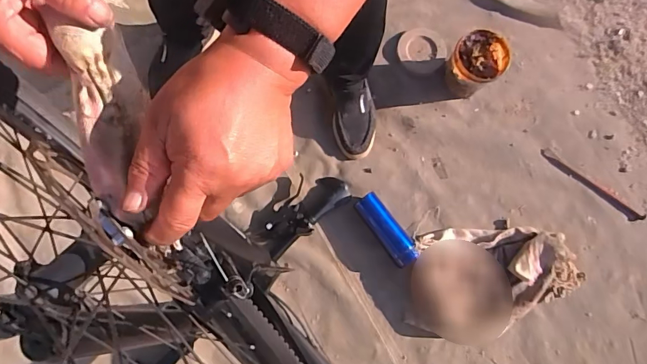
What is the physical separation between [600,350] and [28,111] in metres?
1.12

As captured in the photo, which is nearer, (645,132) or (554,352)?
(554,352)

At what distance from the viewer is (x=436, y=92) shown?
41.88 inches

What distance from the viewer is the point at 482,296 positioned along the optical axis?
93.1 cm

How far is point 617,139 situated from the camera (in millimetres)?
1067

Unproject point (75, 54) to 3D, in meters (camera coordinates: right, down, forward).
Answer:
(-0.169, -0.086, 0.288)

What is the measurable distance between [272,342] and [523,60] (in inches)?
37.51

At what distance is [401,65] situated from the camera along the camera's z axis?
1.07 meters

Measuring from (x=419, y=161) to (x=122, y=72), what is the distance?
0.82 m

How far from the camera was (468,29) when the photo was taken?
3.552 ft

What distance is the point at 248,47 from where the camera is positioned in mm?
266

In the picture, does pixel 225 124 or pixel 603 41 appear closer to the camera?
pixel 225 124

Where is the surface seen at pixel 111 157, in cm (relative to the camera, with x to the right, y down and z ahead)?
(-14.1, -1.6, 28.2)

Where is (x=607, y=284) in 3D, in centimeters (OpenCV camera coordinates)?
(63.9, 22.9, 95.2)

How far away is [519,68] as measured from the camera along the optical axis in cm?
108.5

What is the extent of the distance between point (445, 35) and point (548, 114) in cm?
32.5

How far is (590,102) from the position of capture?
1.10m

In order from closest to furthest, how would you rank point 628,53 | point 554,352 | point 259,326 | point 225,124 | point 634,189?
1. point 225,124
2. point 259,326
3. point 554,352
4. point 634,189
5. point 628,53

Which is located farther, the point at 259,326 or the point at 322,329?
the point at 322,329

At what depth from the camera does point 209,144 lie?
0.840 ft

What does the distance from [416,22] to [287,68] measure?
35.82 inches

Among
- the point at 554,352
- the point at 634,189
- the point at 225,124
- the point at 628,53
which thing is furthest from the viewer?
the point at 628,53

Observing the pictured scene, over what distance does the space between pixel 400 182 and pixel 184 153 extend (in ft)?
2.63
